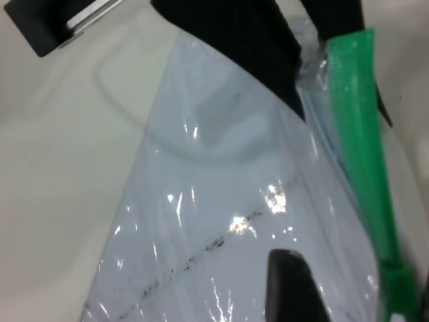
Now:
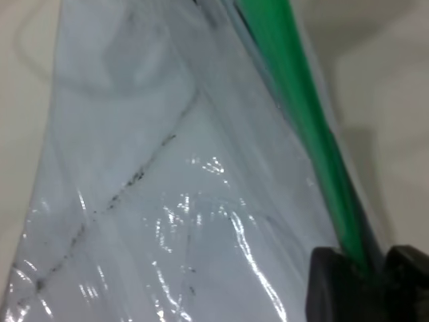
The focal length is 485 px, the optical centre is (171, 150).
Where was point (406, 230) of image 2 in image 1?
out of view
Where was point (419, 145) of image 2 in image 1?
out of view
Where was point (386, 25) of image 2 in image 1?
out of view
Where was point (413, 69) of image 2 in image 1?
out of view
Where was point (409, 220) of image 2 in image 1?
out of view
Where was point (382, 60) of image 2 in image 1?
out of view
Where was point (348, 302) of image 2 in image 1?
on the gripper
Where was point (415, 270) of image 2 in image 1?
on the gripper
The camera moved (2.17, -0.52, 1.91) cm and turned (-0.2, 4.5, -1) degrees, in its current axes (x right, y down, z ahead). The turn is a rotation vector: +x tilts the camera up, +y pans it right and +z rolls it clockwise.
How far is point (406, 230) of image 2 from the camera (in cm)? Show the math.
In image 1: out of view, so can't triangulate
Depth by eye ≈ 19.8 cm
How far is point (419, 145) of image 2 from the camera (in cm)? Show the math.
In image 1: out of view, so can't triangulate
Depth by eye ≈ 20.4 cm
